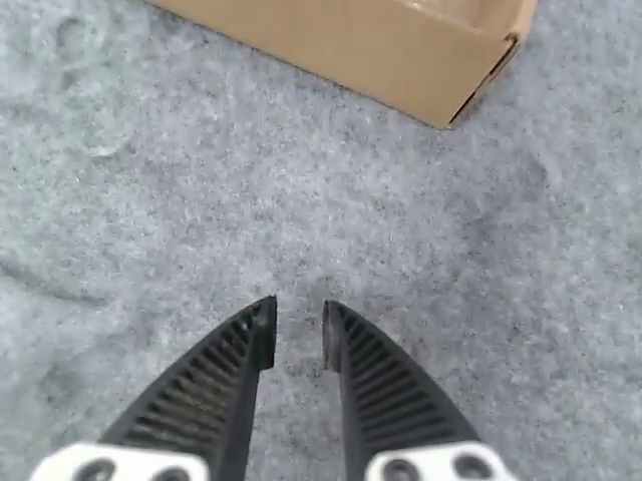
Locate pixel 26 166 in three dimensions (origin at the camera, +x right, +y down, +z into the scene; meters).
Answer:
(-0.104, -0.026, 0.155)

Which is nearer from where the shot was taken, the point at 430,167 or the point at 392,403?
the point at 392,403

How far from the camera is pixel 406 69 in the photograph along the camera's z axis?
0.160m

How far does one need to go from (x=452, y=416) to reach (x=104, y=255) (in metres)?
0.120

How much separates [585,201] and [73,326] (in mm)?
191

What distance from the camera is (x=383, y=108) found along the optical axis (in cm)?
18.0

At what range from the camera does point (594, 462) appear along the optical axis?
0.154 metres

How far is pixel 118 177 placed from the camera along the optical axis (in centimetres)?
15.9

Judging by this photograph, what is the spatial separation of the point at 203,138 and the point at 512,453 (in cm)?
15.3

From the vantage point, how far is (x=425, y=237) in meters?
0.167

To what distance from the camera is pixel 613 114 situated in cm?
19.3

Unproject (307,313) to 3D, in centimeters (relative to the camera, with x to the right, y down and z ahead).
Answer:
(-0.7, 2.5, 15.5)

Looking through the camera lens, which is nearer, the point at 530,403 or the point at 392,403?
the point at 392,403

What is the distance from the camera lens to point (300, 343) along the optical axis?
0.151m

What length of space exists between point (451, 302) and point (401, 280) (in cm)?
2.0

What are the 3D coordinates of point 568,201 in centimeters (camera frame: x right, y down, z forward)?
(9.4, -1.6, 17.9)

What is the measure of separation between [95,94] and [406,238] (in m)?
0.125

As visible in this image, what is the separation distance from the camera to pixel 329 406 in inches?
5.81

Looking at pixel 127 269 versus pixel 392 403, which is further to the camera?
pixel 127 269

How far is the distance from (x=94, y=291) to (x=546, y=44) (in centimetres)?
20.6

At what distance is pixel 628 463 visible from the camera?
0.155m
